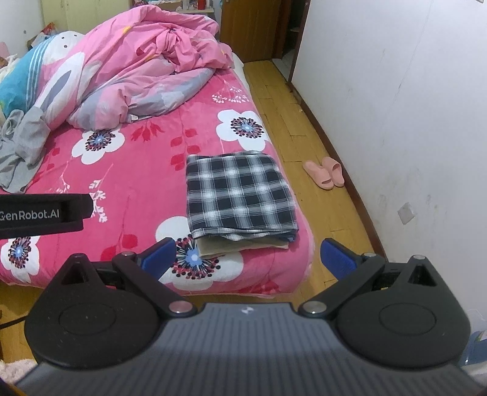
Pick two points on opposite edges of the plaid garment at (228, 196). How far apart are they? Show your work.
Physical size ≈ 24.2 cm
Opposite edges: (187, 196), (292, 196)
Size in pixels = 292 - 187 = 105 px
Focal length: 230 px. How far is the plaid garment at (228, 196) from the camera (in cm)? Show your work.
Distance = focal length · physical size / size in pixels = 230 · 24.2 / 105 = 53.0 cm
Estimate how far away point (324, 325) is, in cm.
4.9
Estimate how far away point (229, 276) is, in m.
0.536
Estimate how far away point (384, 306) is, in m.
0.050
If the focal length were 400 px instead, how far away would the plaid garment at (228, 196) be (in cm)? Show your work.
Distance = focal length · physical size / size in pixels = 400 · 24.2 / 105 = 92.2 cm
